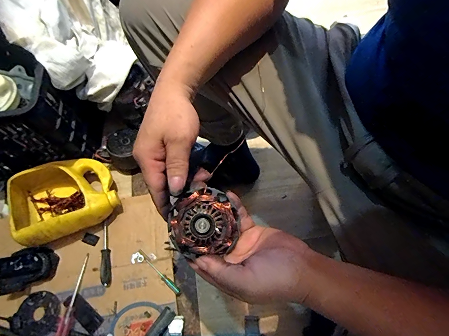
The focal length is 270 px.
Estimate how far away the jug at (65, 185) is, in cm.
67.1
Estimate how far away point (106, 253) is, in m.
0.644
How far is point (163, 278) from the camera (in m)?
0.628
